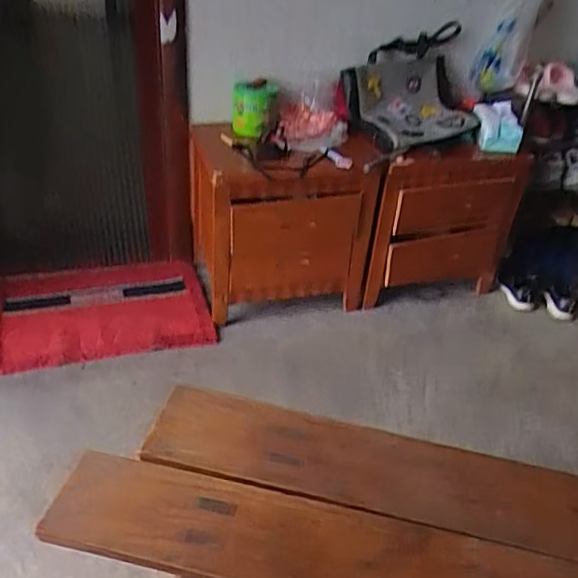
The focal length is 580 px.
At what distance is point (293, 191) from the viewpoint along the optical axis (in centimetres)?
164.4

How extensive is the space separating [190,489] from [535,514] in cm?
44.6

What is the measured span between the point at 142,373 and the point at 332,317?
671 mm

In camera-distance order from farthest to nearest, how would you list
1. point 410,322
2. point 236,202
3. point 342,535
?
point 410,322 → point 236,202 → point 342,535

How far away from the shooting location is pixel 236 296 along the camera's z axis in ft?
6.108

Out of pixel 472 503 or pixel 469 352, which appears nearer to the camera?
pixel 472 503

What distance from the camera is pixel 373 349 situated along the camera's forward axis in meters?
1.757

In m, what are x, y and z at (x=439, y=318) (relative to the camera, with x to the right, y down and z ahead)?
(0.511, 0.102, 1.992)

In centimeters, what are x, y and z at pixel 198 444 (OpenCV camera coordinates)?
(-12.7, 21.8, 81.0)

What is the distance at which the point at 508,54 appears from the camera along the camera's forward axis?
217.2cm

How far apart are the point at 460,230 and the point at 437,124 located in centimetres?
33.2

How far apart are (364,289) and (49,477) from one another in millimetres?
1102

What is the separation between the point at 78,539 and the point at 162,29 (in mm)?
1566

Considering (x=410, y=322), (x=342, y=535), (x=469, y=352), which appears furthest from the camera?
(x=410, y=322)

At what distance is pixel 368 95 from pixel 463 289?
0.707 meters

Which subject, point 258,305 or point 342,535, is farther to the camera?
point 258,305

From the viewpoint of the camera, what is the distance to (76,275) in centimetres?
199.2

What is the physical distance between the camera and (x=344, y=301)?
1.943m

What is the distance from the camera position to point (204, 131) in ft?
6.168

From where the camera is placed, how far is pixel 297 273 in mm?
1789

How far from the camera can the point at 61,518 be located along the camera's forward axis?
0.690 meters

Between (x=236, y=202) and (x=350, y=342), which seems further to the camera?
(x=350, y=342)

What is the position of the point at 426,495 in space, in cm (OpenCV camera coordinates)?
(18.3, 27.5, 77.4)
